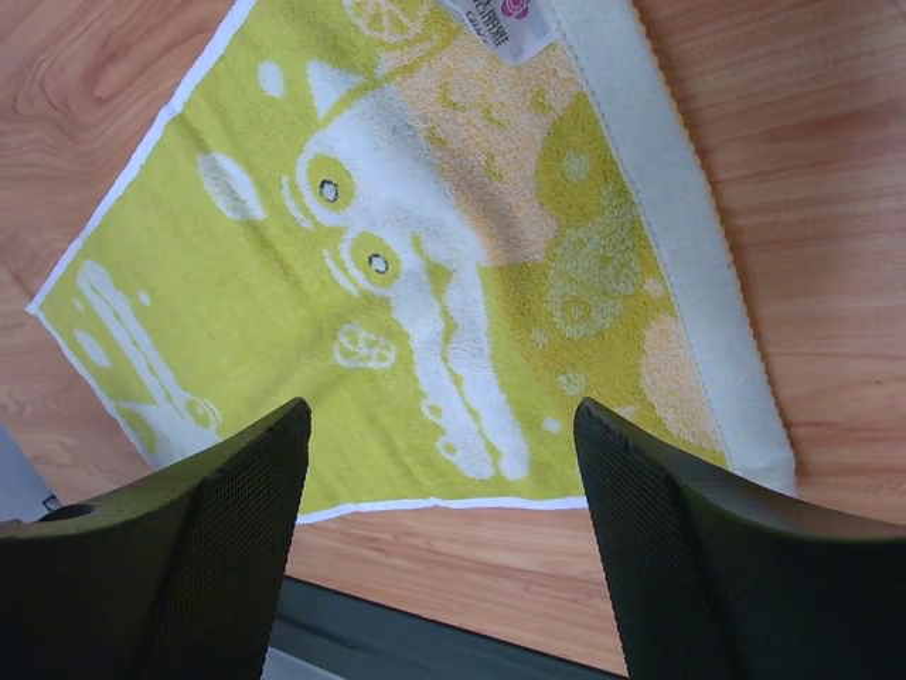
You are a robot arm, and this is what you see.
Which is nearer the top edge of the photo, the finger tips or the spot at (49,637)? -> The finger tips are closer to the top edge than the spot at (49,637).
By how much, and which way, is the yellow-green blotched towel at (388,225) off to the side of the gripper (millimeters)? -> Probably 22 millimeters to the left.
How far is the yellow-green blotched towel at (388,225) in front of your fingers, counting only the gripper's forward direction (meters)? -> That'd be 0.093 meters.
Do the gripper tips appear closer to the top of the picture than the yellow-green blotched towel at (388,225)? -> No.
